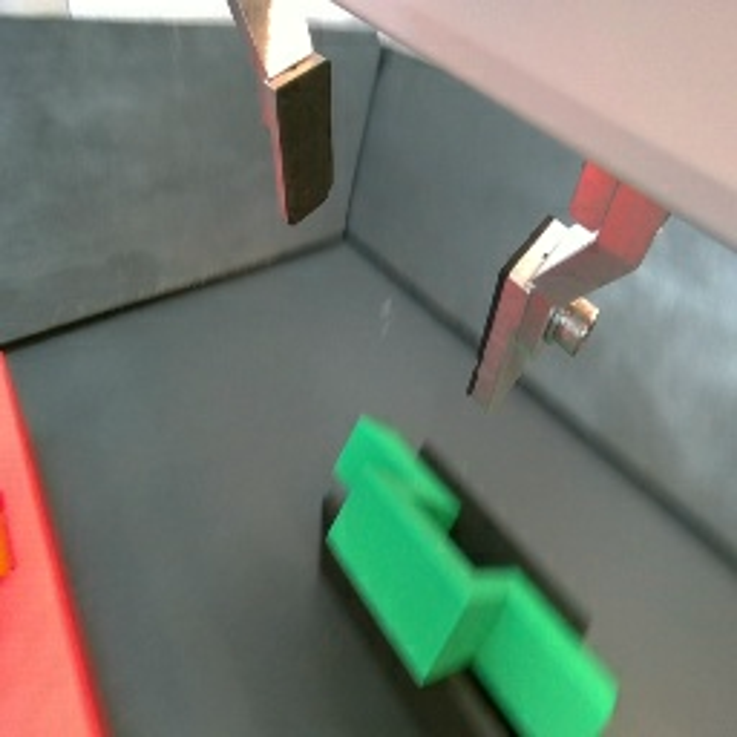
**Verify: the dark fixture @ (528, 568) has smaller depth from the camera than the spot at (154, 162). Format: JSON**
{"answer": true}

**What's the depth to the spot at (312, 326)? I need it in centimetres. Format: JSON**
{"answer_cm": 43.3}

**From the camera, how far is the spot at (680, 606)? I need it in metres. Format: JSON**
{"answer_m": 0.282}

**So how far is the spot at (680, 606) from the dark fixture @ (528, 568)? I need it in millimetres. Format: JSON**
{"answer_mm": 120}

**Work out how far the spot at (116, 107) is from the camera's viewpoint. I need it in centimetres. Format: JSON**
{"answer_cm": 41.8}

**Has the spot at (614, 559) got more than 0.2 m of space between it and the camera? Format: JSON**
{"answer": true}

